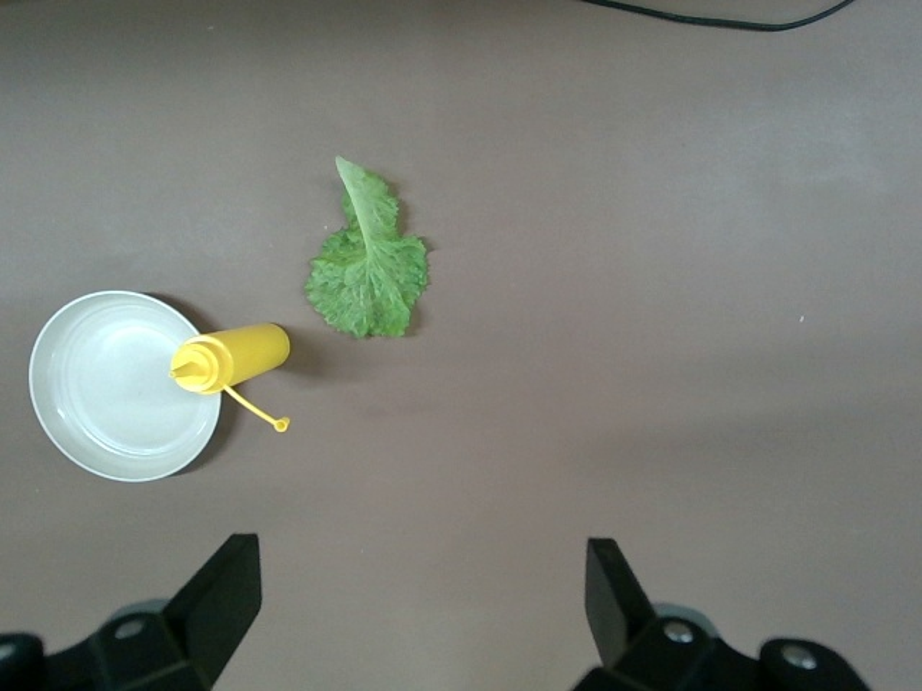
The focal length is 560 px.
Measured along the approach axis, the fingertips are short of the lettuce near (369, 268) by 0.390m.
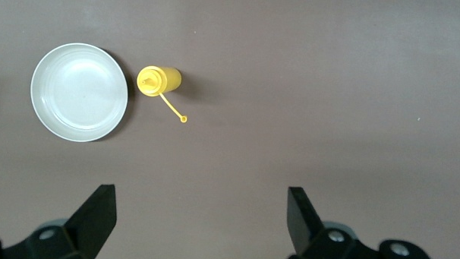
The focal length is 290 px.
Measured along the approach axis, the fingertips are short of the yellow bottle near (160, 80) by 0.291m.
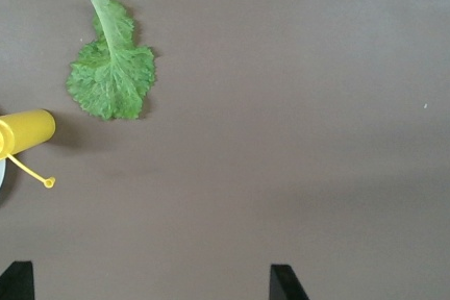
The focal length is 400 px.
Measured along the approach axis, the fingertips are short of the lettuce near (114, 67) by 0.391m.
